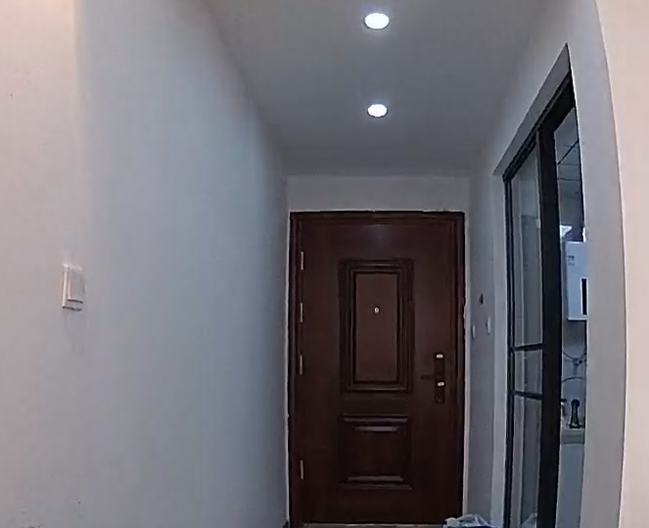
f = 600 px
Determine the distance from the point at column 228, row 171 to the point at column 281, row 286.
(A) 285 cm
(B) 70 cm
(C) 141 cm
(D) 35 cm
(C)
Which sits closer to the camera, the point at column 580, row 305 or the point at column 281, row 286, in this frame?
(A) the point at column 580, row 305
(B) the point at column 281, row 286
(A)
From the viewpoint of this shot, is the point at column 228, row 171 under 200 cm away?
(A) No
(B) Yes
(A)
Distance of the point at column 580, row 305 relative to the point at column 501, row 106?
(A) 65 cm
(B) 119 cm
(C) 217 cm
(B)
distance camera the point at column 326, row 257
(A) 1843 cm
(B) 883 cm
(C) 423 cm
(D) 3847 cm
(C)
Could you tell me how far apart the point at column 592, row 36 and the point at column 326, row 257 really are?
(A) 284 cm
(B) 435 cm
(A)
